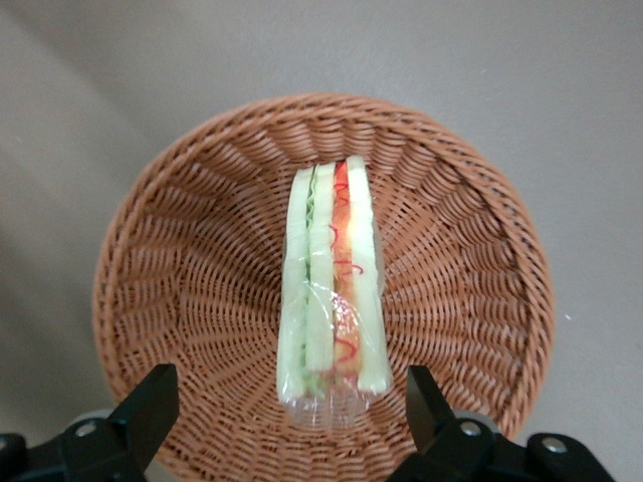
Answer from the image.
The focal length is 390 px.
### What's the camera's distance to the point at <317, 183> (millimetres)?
about 238 mm

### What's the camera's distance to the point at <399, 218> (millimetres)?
about 278 mm

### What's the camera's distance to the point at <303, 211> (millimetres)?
about 229 mm

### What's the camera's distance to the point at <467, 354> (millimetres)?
about 286 mm

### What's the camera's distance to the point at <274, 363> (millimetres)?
about 303 mm

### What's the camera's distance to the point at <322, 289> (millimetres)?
about 199 mm

